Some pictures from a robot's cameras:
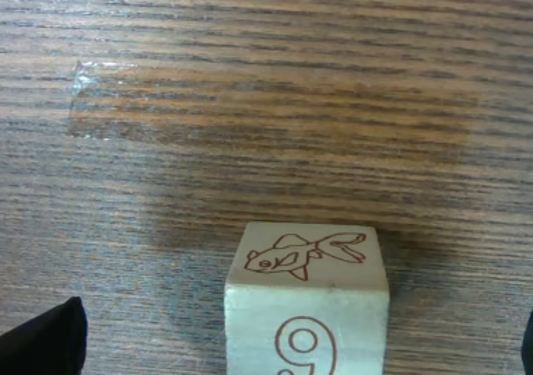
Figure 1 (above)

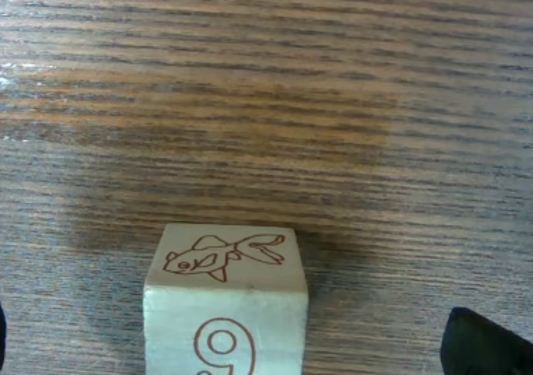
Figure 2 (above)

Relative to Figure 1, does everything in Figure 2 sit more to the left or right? left
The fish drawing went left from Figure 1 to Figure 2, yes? yes
